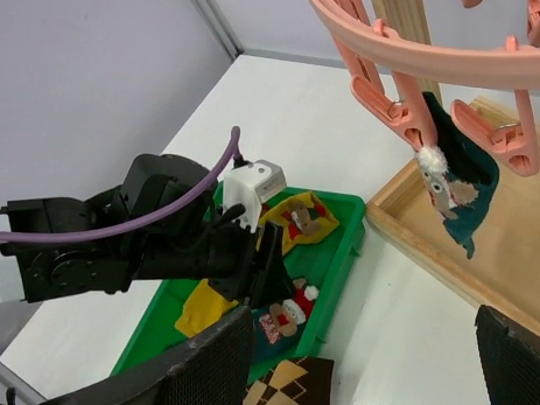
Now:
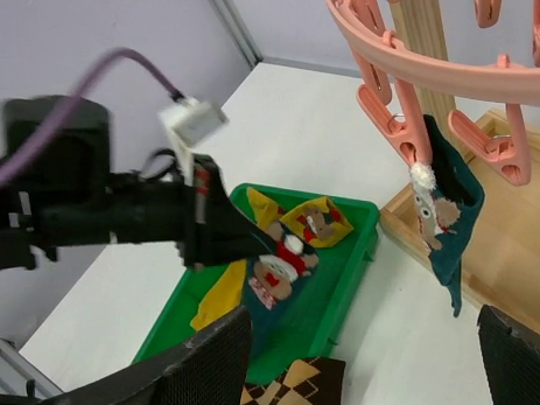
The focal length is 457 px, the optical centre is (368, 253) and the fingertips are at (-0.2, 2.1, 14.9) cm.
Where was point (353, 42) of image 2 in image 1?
[338, 32]
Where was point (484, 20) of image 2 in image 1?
[470, 0]
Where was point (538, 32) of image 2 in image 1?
[533, 10]
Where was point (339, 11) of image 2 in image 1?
[321, 1]
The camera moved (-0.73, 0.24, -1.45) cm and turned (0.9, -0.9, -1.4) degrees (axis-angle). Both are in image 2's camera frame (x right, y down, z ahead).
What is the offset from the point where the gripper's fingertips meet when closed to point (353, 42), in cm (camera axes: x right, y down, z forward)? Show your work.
Same point in image 1: (338, 32)
Lens distortion: small
Without the rotation = (338, 32) rotated by (-0.9, 0.9, 1.4) degrees = (351, 40)
Shift in x = 351 - 353 = -2 px, too small to triangulate
Estimated depth: about 22.7 cm
Right of the camera = (x - centre x) * depth / focal length = (353 - 368) * 22.7 / 457 = -0.7 cm
Down from the camera = (y - centre y) * depth / focal length = (42 - 253) * 22.7 / 457 = -10.5 cm
Offset = (right, down, depth) - fingertips = (-0.7, -10.5, 22.7) - (-0.2, 2.1, 14.9) = (-0.5, -12.6, 7.8) cm
Would closing now pinch that exact spot? no
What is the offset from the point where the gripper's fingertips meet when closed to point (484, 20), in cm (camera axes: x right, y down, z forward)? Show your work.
Same point in image 1: (470, 0)
Lens distortion: small
Without the rotation = (470, 0) rotated by (-0.9, 0.9, 1.4) degrees = (483, 11)
Shift in y = 11 - 20 = -9 px, too small to triangulate
Estimated depth: about 31.4 cm
Right of the camera = (x - centre x) * depth / focal length = (484 - 368) * 31.4 / 457 = 8.0 cm
Down from the camera = (y - centre y) * depth / focal length = (20 - 253) * 31.4 / 457 = -16.0 cm
Offset = (right, down, depth) - fingertips = (8.0, -16.0, 31.4) - (-0.2, 2.1, 14.9) = (8.2, -18.1, 16.5) cm
Would closing now pinch that exact spot? no
